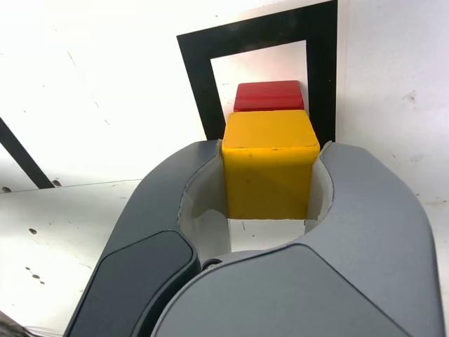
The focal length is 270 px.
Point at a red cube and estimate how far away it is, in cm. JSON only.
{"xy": [268, 95], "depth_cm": 16.5}
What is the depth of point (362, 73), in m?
0.175
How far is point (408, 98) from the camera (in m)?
0.181
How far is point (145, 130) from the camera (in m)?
0.220
